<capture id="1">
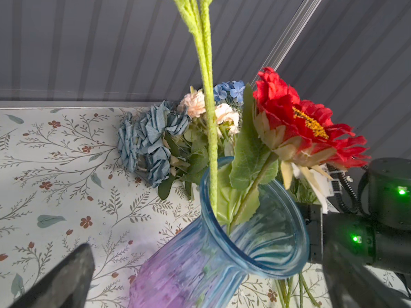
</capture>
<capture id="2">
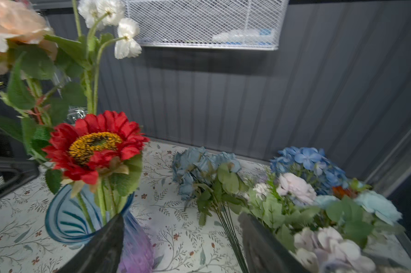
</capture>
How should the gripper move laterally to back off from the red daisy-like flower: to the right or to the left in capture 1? left
